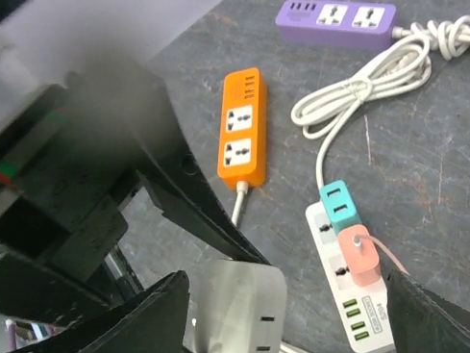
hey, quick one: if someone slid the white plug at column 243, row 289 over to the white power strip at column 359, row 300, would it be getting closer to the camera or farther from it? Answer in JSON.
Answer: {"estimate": "farther"}
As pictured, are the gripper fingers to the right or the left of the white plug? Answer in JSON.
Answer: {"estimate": "right"}
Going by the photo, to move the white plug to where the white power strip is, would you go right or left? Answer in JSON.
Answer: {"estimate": "right"}
